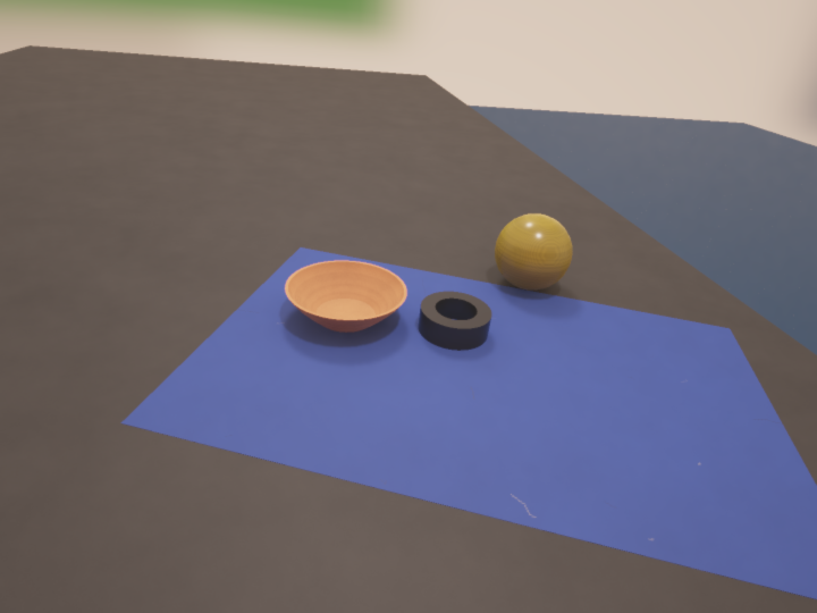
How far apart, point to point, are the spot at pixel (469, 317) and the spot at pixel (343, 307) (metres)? approximately 0.099 m
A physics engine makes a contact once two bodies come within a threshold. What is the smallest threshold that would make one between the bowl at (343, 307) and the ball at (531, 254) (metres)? approximately 0.096 m
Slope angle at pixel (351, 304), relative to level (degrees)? approximately 1°
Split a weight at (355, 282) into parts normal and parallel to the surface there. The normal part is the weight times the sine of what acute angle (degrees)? approximately 44°
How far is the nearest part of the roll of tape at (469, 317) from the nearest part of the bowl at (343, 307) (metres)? approximately 0.013 m
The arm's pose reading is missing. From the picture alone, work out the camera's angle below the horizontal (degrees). approximately 31°
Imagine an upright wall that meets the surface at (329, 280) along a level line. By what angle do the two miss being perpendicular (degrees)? approximately 47°
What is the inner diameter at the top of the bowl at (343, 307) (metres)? approximately 0.086 m
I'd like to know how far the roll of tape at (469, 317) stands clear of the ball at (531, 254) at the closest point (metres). approximately 0.052 m
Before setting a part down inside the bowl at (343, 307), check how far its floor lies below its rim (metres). approximately 0.023 m
